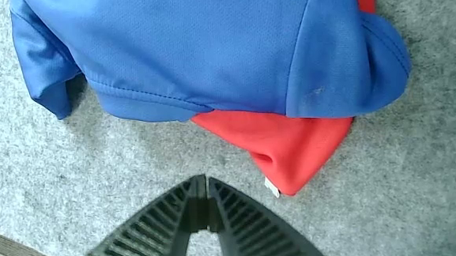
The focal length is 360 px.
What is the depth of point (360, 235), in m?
0.246
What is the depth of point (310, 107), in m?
0.220
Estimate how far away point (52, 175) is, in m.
0.333
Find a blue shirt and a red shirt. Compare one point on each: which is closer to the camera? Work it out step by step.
Blue shirt: at (204, 22), depth ~ 19.8 cm
Red shirt: at (290, 148), depth ~ 23.6 cm
Comparison: 19.8 < 23.6
Closer to the camera: blue shirt
